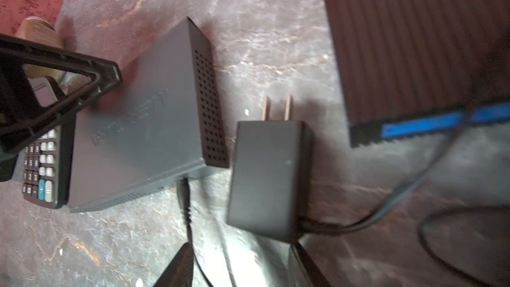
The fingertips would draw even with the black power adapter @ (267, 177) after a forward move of 9 mm.
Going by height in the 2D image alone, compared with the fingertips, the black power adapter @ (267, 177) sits higher.
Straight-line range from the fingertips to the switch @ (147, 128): 98 mm.
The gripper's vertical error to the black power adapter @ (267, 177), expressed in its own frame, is 35 mm up.
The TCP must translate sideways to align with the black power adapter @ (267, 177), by 14 mm right.
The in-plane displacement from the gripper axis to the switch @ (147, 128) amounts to 62 mm left and 30 mm up.
